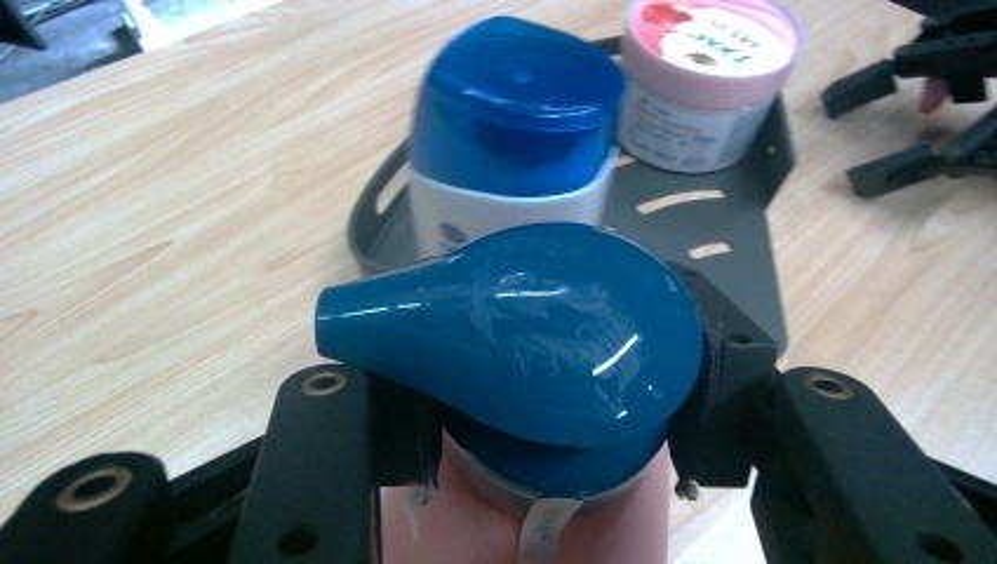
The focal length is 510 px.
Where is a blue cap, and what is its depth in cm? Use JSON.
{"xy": [513, 125], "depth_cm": 10.5}
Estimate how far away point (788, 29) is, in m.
0.282
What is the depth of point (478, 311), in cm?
7.6
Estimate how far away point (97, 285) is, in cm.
27.5
